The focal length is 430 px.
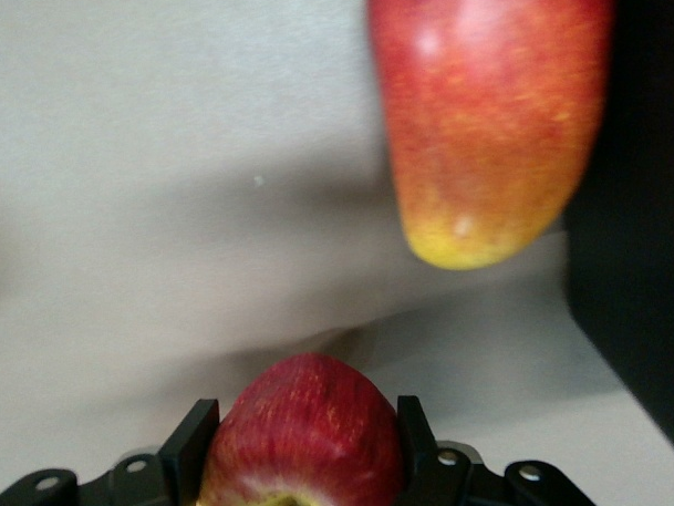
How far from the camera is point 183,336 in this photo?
0.187 metres

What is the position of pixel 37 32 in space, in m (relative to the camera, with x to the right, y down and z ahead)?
(-0.105, -0.077, 0.149)

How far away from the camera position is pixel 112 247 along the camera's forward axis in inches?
6.84

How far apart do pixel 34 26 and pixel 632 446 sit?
0.303 m

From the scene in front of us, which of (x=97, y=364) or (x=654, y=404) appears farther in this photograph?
(x=97, y=364)

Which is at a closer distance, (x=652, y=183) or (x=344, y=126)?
(x=652, y=183)

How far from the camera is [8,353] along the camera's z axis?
0.191 metres

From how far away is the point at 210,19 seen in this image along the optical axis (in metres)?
0.147

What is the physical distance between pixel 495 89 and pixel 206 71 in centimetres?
10.1

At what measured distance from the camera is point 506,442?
0.202 meters

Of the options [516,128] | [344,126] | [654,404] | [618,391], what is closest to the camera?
[516,128]

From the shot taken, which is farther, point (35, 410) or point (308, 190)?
point (35, 410)

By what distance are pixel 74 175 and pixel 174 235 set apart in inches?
1.71

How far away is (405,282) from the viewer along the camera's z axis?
0.176m

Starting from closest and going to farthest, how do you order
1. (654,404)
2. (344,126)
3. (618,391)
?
(654,404) < (344,126) < (618,391)

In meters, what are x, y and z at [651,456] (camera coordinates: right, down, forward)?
(0.149, 0.097, 0.202)

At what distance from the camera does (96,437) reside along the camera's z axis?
0.206 metres

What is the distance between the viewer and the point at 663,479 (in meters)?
0.207

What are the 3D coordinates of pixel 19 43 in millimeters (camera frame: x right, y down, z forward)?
(-112, -74, 150)

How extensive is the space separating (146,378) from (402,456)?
4.91 inches

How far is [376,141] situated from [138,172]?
0.301 ft

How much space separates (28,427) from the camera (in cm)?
20.5

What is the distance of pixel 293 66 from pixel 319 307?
9.4 centimetres
